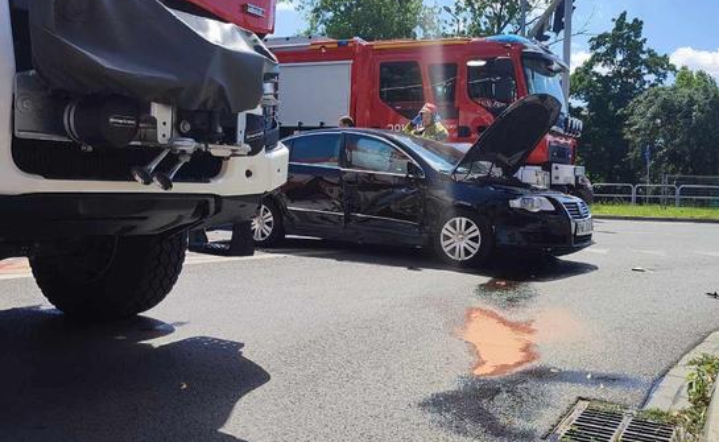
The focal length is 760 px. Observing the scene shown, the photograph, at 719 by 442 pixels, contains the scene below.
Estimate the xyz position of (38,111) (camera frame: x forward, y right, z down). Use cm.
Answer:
(272, -115, -39)

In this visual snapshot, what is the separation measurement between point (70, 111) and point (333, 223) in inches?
233

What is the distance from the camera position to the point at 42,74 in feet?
8.73

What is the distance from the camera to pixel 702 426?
132 inches

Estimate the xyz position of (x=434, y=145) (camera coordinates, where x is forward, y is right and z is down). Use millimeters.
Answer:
(8775, 867, -868)

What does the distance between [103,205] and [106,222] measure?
177 millimetres

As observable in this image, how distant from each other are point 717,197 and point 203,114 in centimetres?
2355

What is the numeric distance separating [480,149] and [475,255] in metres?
1.10

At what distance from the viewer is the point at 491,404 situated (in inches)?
144

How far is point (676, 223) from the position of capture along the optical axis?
58.8ft

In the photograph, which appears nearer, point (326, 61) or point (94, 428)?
point (94, 428)

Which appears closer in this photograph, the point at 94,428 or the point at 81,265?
the point at 94,428

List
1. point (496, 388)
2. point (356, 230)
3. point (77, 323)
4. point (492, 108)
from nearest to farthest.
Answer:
point (496, 388) < point (77, 323) < point (356, 230) < point (492, 108)

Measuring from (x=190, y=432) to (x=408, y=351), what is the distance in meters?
1.71

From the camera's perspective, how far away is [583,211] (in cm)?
792

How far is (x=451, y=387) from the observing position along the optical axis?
3899mm

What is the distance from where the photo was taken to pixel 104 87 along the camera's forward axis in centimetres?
273

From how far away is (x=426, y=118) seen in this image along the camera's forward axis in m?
11.0

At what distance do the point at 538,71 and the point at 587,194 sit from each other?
2.73 metres

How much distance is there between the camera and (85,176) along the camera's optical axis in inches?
119

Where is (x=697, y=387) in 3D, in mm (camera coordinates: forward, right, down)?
(3848, 1695, 834)

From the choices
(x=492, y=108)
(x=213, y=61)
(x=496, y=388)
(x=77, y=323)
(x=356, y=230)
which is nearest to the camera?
(x=213, y=61)

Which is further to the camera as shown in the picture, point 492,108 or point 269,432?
point 492,108
